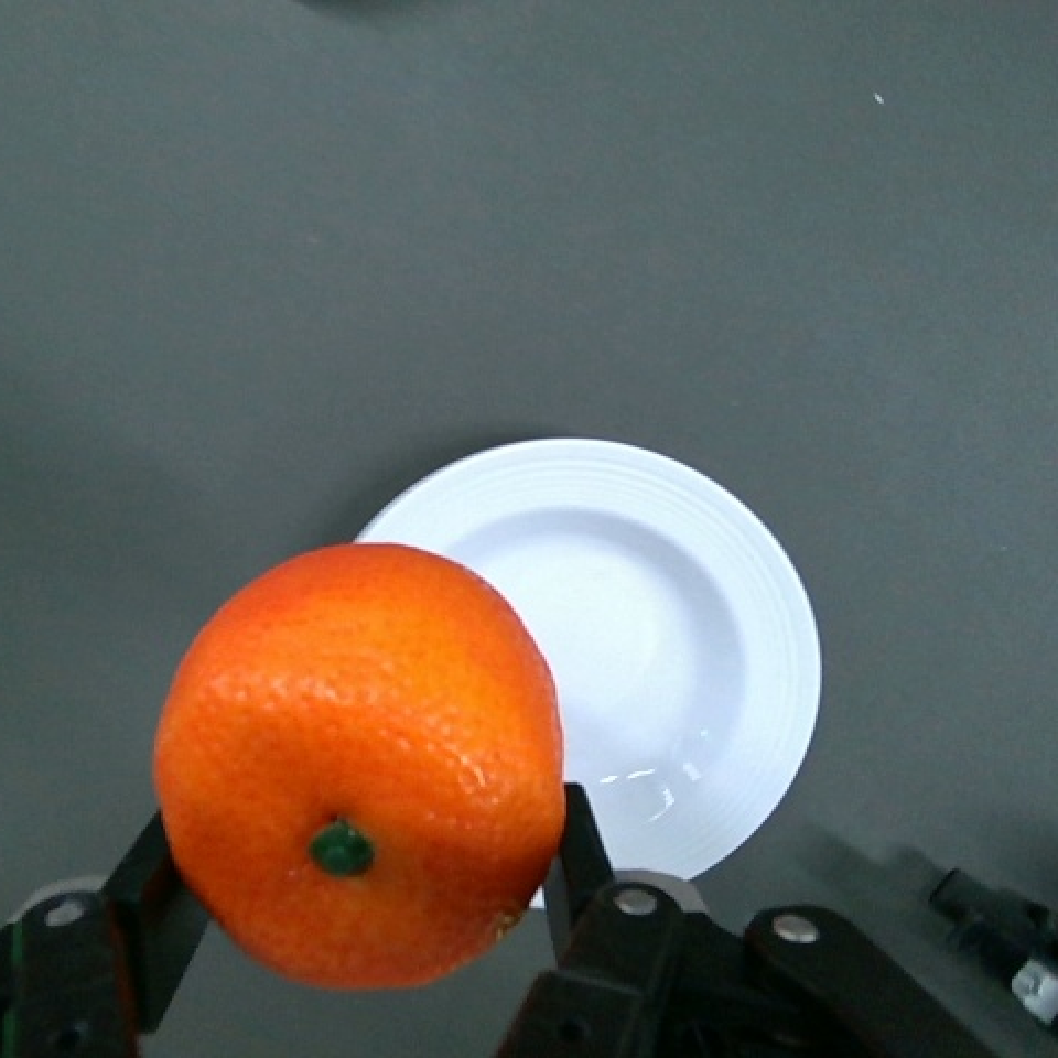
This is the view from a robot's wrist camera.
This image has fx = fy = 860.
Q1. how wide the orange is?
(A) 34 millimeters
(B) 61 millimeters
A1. (B)

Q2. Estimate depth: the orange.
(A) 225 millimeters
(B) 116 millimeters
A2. (B)

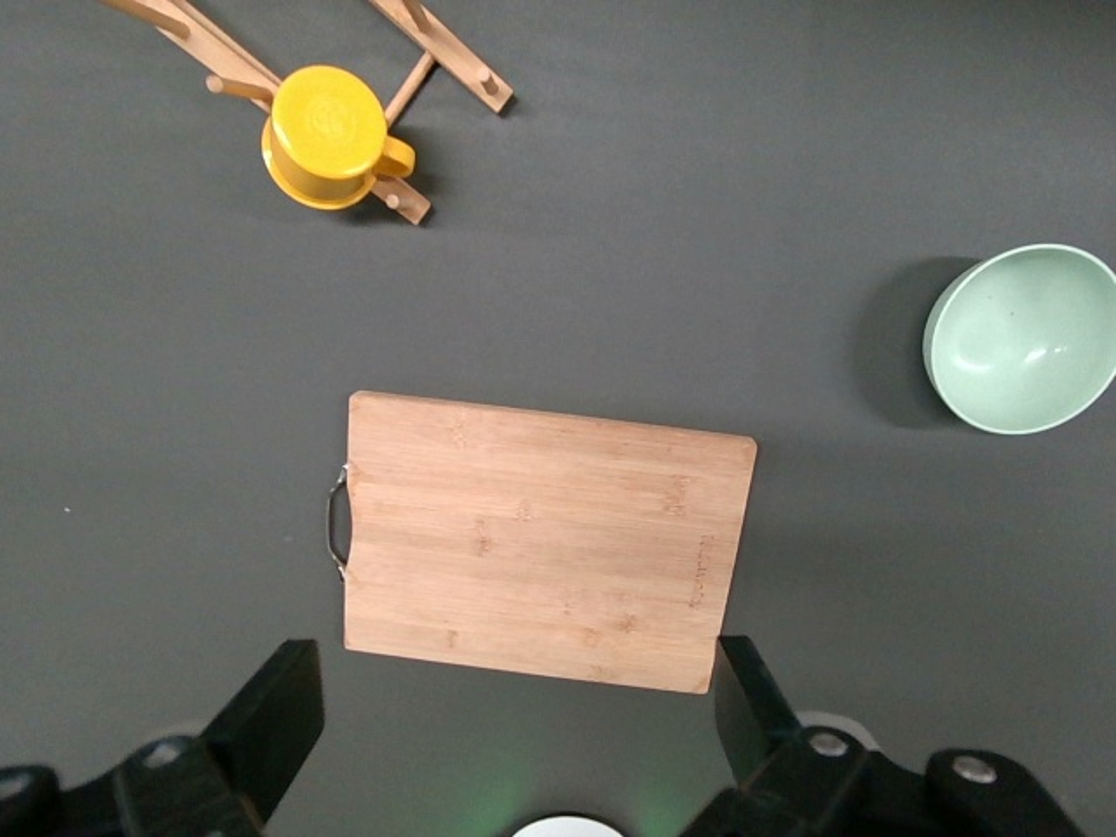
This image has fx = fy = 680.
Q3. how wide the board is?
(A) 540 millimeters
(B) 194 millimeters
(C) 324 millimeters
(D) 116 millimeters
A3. (C)

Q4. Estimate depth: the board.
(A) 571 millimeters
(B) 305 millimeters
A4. (A)

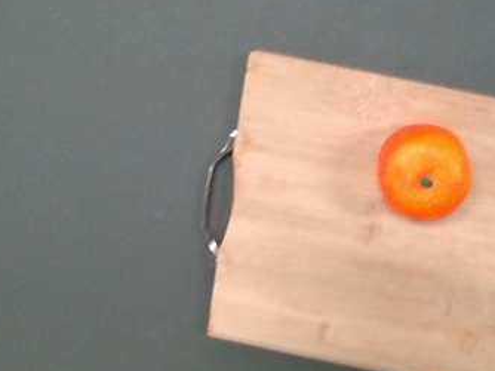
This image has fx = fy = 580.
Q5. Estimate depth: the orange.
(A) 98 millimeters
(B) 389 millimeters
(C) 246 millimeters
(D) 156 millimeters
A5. (B)

